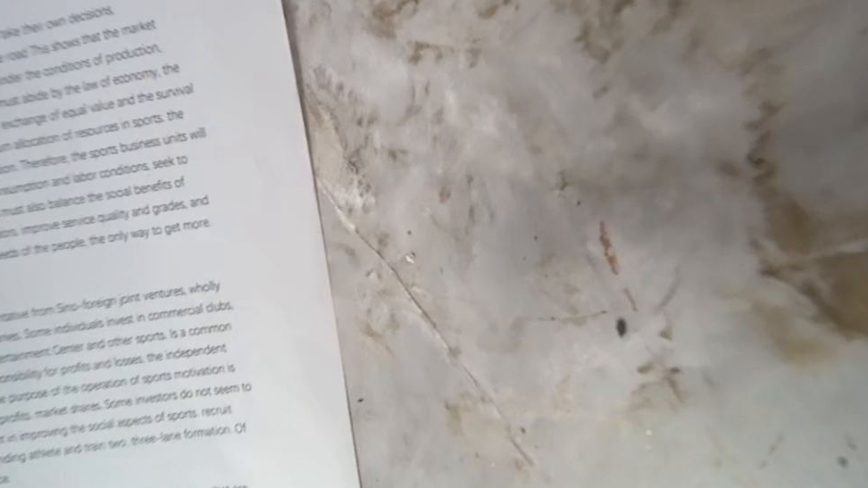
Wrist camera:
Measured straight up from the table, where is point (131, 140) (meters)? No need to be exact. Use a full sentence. Relative to the table, the height of point (131, 140) is 0.04 m.
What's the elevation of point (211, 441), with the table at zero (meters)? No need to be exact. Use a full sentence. Measured up from the table, point (211, 441) is at 0.03 m.
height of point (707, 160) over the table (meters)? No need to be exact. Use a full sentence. Point (707, 160) is 0.00 m above the table.
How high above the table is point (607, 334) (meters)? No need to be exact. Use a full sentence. Measured up from the table, point (607, 334) is at 0.00 m.
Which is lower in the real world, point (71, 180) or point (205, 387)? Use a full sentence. Of point (71, 180) and point (205, 387), point (205, 387) is lower.
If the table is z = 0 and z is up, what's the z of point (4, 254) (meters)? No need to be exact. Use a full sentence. Measured up from the table, point (4, 254) is at 0.07 m.
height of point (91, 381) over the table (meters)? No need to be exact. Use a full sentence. Relative to the table, the height of point (91, 381) is 0.05 m.
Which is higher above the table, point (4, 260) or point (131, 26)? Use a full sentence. The one that's higher is point (4, 260).
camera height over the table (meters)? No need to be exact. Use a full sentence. The camera is 0.09 m above the table.
